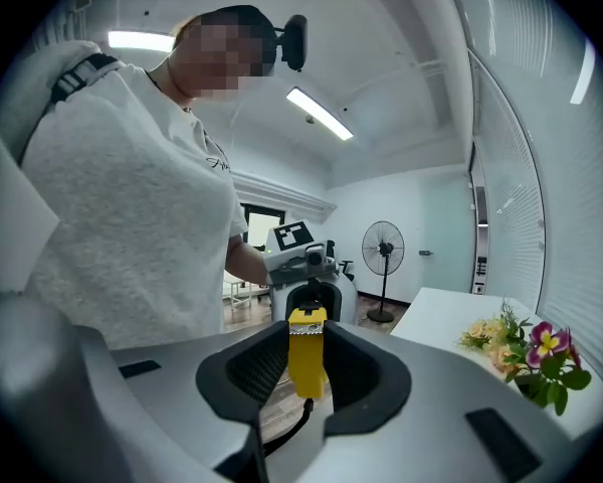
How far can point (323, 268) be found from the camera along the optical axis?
7.80 inches

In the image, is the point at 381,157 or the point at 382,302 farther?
the point at 381,157

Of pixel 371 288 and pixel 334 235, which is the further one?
pixel 334 235

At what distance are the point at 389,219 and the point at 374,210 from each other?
36.4 cm

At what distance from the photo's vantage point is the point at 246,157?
2.528m

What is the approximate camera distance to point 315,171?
3536 mm

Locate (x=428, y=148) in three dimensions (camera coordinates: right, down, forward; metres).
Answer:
(2.224, -1.684, 1.978)

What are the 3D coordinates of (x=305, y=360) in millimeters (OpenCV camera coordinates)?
(2, 85, 92)

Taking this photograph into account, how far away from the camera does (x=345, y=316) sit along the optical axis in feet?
0.459

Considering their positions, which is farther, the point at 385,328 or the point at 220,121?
the point at 220,121

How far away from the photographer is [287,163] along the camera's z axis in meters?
3.061

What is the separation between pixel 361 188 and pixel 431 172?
4.585ft

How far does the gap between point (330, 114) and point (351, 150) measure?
1704mm

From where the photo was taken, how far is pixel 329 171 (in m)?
3.775

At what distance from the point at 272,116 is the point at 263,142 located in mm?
537

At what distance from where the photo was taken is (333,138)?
2.831 m

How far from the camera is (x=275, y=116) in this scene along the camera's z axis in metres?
2.299
